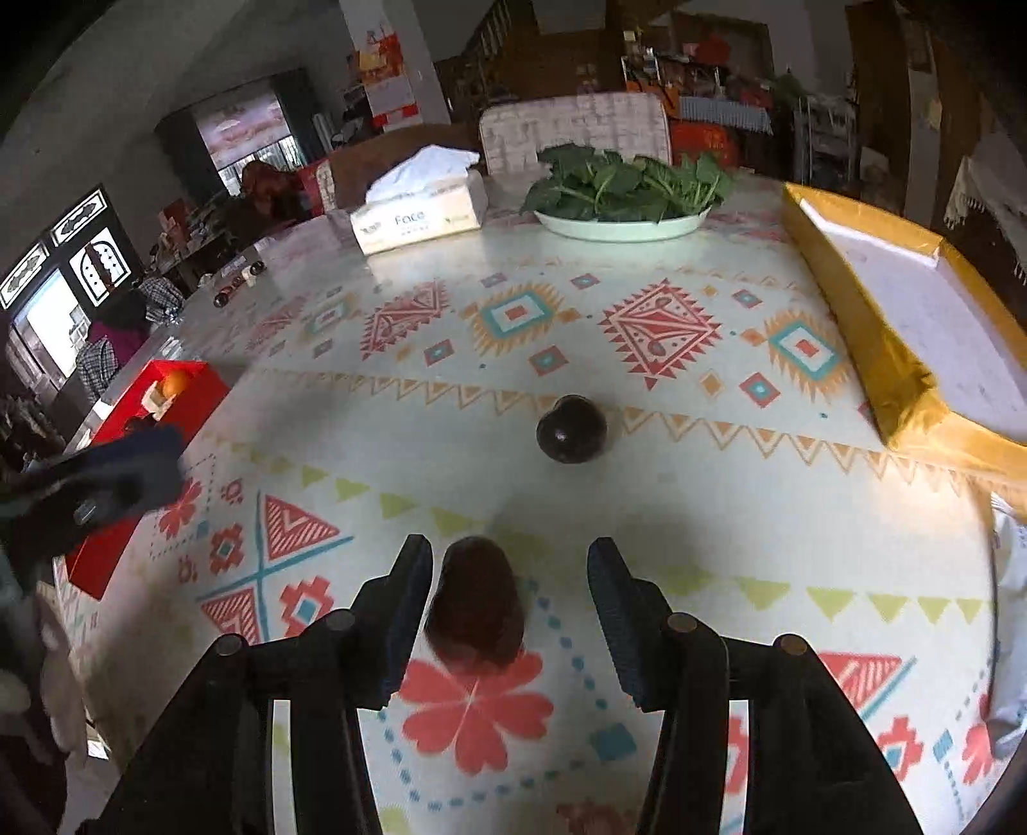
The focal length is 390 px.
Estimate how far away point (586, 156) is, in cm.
28.7
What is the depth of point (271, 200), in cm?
251.5
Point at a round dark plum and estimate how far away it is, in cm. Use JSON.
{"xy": [571, 428], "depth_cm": 14.5}
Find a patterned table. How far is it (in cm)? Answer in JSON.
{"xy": [642, 489], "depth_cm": 14.5}
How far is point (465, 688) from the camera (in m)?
0.112
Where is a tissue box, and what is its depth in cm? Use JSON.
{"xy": [416, 219], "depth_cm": 34.7}
